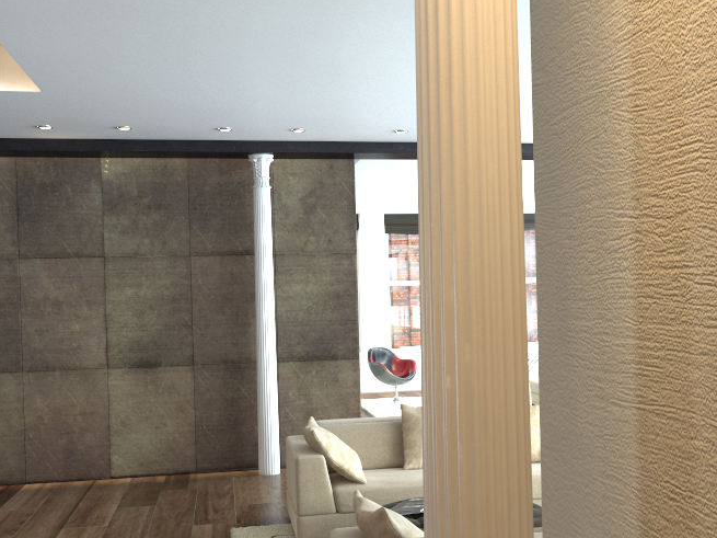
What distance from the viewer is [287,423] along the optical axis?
915 cm

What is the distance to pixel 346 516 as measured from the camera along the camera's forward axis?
6133 millimetres

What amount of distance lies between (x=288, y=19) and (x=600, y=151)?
11.8ft

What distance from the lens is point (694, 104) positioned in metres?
1.34

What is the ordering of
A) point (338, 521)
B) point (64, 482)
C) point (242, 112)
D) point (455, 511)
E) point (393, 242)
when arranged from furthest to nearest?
point (393, 242) → point (64, 482) → point (242, 112) → point (338, 521) → point (455, 511)

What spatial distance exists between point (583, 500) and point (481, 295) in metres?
0.57

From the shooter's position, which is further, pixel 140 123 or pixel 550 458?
pixel 140 123

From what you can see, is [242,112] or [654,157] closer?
[654,157]

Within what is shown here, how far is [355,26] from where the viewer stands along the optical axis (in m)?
5.17

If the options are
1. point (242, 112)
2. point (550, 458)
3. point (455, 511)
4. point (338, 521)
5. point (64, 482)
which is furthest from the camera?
point (64, 482)

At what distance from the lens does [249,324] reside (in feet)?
30.0

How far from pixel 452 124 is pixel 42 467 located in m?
8.20

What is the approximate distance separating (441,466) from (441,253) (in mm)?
321

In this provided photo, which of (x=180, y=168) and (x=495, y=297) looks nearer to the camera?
(x=495, y=297)

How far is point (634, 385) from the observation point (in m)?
1.55

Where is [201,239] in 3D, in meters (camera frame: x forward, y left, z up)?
(9.10, 1.43, 0.27)

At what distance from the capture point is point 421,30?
1.50 m

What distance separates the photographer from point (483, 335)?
4.71ft

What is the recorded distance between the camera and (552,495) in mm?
1959

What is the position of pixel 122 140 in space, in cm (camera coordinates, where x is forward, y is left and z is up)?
(861, 203, 110)

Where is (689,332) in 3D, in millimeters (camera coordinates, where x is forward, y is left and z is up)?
(1359, -474, -91)

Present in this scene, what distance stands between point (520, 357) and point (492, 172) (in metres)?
0.28

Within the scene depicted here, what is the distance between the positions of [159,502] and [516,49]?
6.89 metres
